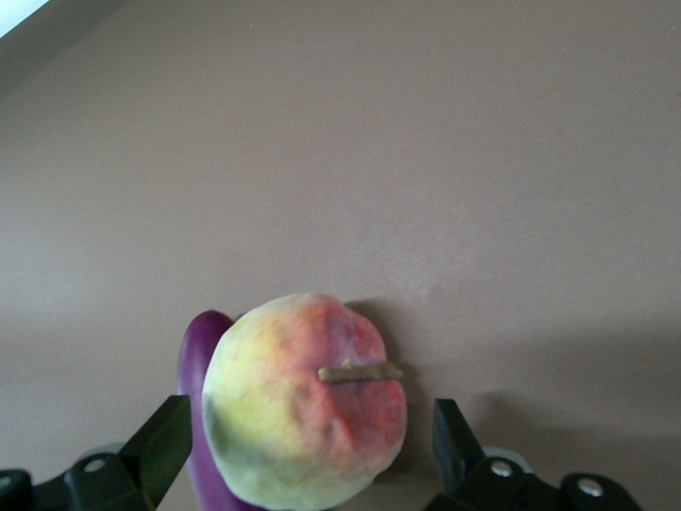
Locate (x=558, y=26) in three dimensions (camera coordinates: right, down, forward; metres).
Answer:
(0.090, -0.097, 0.171)

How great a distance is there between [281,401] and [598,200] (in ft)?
0.46

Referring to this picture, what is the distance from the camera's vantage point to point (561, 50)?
0.557 feet

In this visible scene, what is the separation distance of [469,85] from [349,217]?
0.08 m

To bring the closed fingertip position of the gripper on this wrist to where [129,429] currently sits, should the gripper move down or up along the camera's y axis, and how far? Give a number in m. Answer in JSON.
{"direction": "down", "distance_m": 0.045}

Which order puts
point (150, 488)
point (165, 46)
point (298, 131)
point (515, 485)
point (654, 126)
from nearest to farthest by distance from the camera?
point (515, 485), point (150, 488), point (654, 126), point (298, 131), point (165, 46)

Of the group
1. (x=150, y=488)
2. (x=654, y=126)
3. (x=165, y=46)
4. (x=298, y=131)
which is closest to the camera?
(x=150, y=488)

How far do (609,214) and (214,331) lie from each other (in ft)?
0.56

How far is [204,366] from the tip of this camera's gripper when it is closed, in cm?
5.4

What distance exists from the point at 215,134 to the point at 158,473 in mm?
185

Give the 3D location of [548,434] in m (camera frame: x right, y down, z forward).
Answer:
(0.079, 0.068, 0.156)

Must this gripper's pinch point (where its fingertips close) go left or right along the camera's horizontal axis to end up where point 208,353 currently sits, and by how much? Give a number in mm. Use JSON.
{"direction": "left", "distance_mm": 49}

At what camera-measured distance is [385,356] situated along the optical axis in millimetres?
174

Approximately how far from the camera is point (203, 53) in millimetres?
257

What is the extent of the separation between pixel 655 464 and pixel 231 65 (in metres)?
0.28

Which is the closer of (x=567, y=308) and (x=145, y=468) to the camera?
(x=145, y=468)

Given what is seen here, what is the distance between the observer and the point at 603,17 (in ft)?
0.54

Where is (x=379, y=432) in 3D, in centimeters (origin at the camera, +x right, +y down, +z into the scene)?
(1.2, 6.1, 14.2)

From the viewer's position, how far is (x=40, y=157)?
0.32 meters

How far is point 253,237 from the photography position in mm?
225

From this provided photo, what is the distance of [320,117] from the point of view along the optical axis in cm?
21.6

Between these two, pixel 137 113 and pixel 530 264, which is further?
pixel 137 113

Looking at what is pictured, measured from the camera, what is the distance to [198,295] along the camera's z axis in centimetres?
23.6

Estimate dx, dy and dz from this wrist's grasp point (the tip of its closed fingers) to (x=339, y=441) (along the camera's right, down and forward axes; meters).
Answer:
(0.010, -0.002, -0.035)

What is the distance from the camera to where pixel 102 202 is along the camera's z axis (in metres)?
0.28

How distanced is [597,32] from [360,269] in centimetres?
13.9

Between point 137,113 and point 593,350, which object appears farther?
point 137,113
